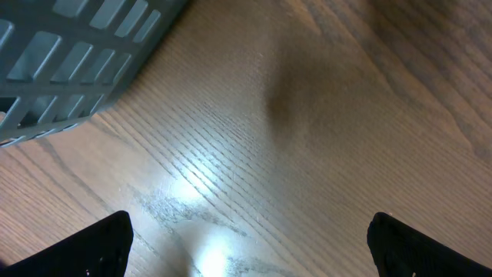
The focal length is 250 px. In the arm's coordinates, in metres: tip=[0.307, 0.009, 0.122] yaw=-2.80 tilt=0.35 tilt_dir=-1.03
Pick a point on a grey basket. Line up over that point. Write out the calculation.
Grey basket: pixel (78, 43)
Going straight down, the gripper lands at: (257, 159)
Gap right in the picture: about -0.091 m
Gap up in the picture: about 0.077 m
Picture right, in the arm's axes = (cos(yaw), sin(yaw)) = (cos(-2.80), sin(-2.80)) = (-0.942, -0.335)
Picture up, in the arm's axes = (-sin(yaw), cos(yaw)) = (0.335, -0.942)
Move = gap right * picture right + gap up * picture up = -0.091 * (-0.942, -0.335) + 0.077 * (0.335, -0.942) = (0.112, -0.042) m
New position = tip + move = (0.307, 0.009) + (0.112, -0.042) = (0.419, -0.033) m
Distance to move = sqrt(0.112^2 + (-0.042)^2) = 0.120 m
Lined up before moving (within 0.02 m)? 0.120 >= 0.02, so no
